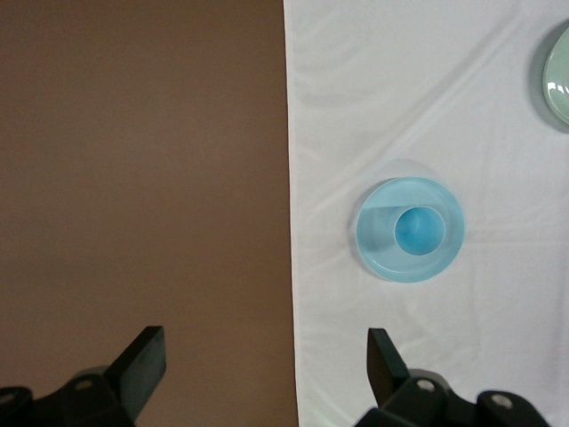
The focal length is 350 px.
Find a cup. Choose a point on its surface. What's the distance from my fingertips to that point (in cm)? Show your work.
Where the fingertips would meet: pixel (265, 347), depth ~ 16.4 cm
Cup: pixel (420, 229), depth ~ 58.3 cm
Ahead = object depth - fingertip depth = 58.3 - 16.4 = 41.9 cm
Right of the fingertips ~ 23.5 cm
Down from the fingertips ~ -4.1 cm
Straight-line distance = sqrt(ahead**2 + right**2 + down**2) = sqrt(41.9**2 + 23.5**2 + (-4.1)**2) = 48.2 cm
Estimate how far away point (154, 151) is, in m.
0.585
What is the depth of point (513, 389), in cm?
64.4
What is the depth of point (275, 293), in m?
0.621
